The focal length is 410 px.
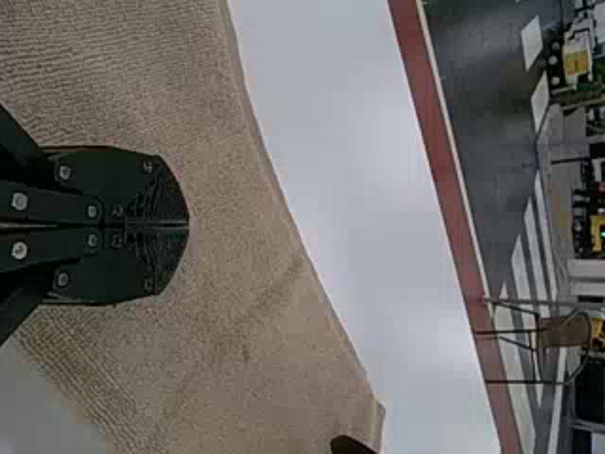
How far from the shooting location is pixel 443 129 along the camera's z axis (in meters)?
2.906

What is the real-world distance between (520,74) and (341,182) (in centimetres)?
599.3

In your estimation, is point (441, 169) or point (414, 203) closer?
point (414, 203)

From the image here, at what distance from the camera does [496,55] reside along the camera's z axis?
14.089ft

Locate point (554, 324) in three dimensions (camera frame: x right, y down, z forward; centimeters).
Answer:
(191.6, 74.0, 298.7)

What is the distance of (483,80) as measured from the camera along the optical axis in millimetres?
3807

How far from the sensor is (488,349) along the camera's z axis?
342.0cm

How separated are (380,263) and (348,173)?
0.109 m

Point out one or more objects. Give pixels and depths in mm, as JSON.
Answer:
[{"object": "towel", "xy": [246, 313], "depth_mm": 272}]

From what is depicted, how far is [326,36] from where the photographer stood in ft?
1.249

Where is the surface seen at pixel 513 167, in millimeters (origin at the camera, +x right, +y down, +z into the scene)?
(2422, -685, 4555)

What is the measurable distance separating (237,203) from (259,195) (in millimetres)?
21

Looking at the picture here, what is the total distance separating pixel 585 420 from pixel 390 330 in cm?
881.5

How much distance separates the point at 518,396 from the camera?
4.163 m

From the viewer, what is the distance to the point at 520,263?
452.9 centimetres

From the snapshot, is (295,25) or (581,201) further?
(581,201)

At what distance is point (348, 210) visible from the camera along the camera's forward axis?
39.9 cm

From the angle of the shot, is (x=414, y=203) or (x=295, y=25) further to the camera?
(x=414, y=203)
